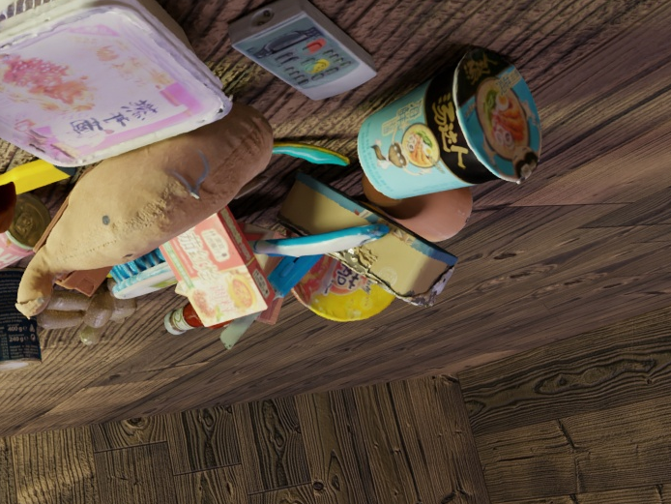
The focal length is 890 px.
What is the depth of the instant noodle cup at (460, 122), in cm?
73.1
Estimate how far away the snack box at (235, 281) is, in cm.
95.1
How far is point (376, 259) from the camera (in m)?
0.841
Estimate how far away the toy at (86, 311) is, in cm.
110.8
